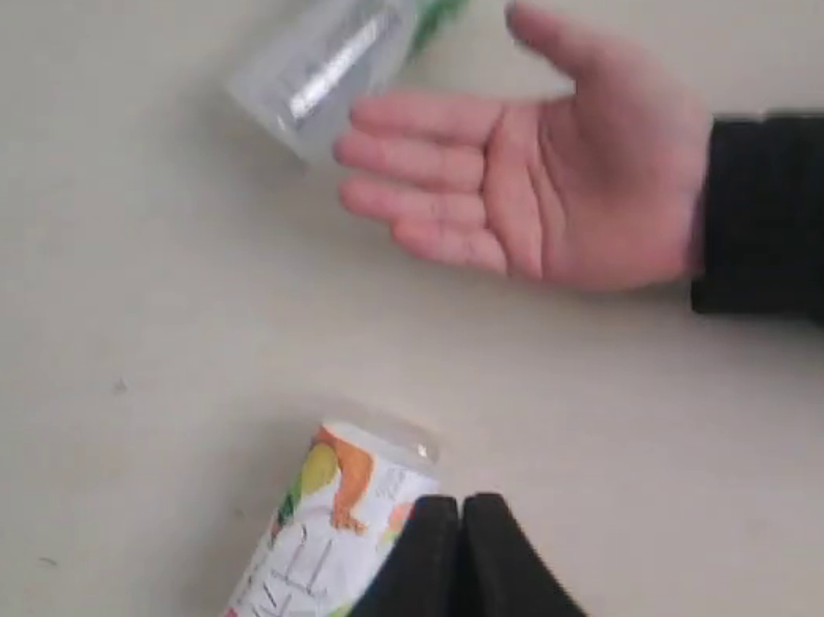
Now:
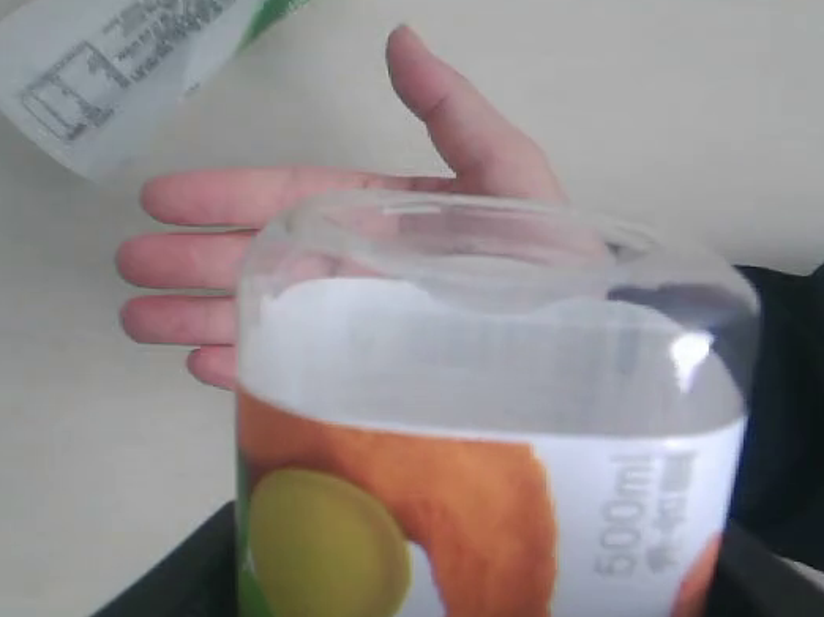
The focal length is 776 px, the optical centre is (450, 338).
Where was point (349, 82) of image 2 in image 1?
[489, 75]
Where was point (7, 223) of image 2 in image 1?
[250, 221]
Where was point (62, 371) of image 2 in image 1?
[294, 324]
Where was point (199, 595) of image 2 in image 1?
on the gripper
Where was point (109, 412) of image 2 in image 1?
[330, 350]
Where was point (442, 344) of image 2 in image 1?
out of view
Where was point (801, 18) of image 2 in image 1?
out of view
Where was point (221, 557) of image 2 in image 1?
on the gripper
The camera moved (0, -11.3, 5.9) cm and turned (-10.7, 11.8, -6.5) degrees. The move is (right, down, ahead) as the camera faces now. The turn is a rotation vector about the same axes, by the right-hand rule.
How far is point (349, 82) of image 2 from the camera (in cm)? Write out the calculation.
Match in image 1: (489, 75)
Lens distortion: small
Corrected for the turn = (489, 75) rotated by (10.7, -11.8, 6.5) degrees = (366, -105)
Shift in y = -105 − 82 = -187 px
Pixels from centre = -105 − 338 = -443 px
Depth = (focal length × move down − pixels from centre × move ahead) / shift = (776 × (-11.3) − (-443) × 5.9) / (-187) = (-8768.8 − (-2613.7)) / (-187) = -6155.1 / (-187) = 32.9 cm
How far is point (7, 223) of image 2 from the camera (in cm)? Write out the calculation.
Match in image 1: (250, 221)
Lens distortion: small
Corrected for the turn = (250, 221) rotated by (10.7, -11.8, 6.5) degrees = (77, 15)
Shift in y = 15 − 223 = -208 px
Pixels from centre = 15 − 338 = -323 px
Depth = (focal length × move down − pixels from centre × move ahead) / shift = (776 × (-11.3) − (-323) × 5.9) / (-208) = (-8768.8 − (-1905.7)) / (-208) = -6863.1 / (-208) = 33.0 cm
